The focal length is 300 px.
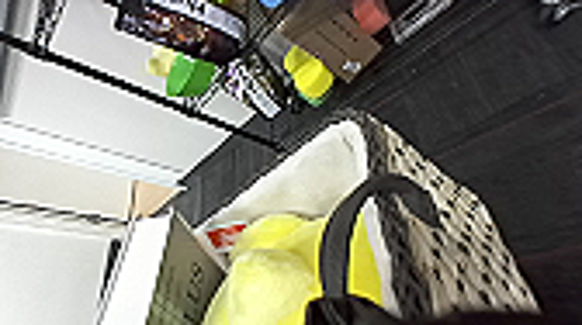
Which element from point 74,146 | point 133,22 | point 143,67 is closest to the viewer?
point 133,22

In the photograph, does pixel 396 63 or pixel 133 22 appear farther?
pixel 396 63

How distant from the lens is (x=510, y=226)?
60.0 centimetres

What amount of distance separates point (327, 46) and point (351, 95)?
1.012ft

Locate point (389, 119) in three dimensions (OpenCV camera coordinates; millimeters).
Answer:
(314, -135, 886)

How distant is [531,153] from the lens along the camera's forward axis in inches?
23.79

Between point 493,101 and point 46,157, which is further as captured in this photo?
point 46,157

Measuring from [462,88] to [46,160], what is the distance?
1256 millimetres

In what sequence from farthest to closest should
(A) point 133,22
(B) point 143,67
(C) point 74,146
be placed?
(C) point 74,146
(B) point 143,67
(A) point 133,22

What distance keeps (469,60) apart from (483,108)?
0.142 m

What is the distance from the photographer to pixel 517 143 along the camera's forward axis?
627 mm

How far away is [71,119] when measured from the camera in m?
0.852

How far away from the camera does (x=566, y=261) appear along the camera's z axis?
1.726 ft

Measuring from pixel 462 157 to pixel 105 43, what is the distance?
852 millimetres

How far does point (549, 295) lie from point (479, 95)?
43.7 cm

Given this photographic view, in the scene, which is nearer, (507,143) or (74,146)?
(507,143)

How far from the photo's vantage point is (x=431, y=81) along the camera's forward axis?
81.6 cm

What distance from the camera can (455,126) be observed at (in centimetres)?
73.6

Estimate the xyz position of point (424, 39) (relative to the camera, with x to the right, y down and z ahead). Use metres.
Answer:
(0.408, -0.362, 0.867)

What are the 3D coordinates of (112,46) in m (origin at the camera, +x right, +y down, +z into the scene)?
(-0.382, -0.267, 0.676)

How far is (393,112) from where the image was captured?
88.3cm

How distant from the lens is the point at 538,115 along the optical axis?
0.613 meters

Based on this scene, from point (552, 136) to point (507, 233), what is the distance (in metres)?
0.209
